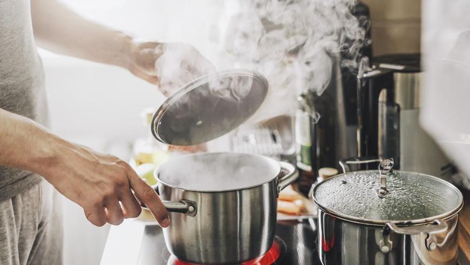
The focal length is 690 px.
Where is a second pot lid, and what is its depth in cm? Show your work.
Pixel: (391, 205)
Opposite edges: (313, 195), (462, 200)
Size in pixels = √((462 − 313)² + (200 − 195)²) = 149 px
True size ≈ 25.0 cm
Depth = focal length × true size / size in pixels = 690 × 25.0 / 149 = 115.8 cm
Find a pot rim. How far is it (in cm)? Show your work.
Pixel: (394, 221)
Opposite edges: (317, 205), (462, 205)
Size in pixels = 462 − 317 = 145 px
True size ≈ 22.6 cm
Depth = focal length × true size / size in pixels = 690 × 22.6 / 145 = 107.5 cm
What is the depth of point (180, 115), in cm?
132.4
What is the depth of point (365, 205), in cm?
113.8
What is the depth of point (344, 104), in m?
1.630
